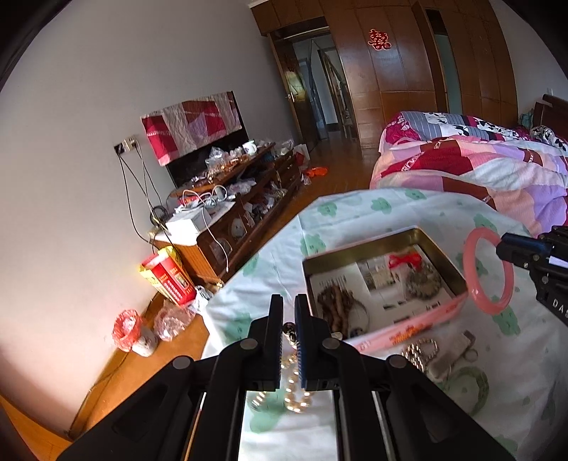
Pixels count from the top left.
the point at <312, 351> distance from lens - 76 mm
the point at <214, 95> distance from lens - 1395 mm
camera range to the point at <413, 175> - 602 mm
